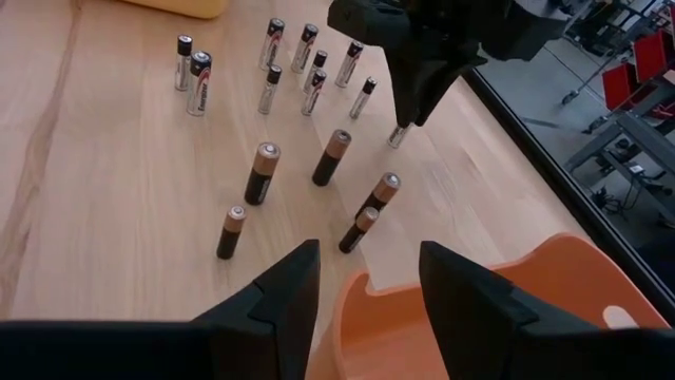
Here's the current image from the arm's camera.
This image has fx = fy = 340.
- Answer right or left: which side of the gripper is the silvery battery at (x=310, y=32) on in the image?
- left
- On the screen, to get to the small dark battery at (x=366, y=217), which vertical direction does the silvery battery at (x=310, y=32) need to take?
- down
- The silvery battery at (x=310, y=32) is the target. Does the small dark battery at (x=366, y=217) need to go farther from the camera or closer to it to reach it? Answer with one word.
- farther
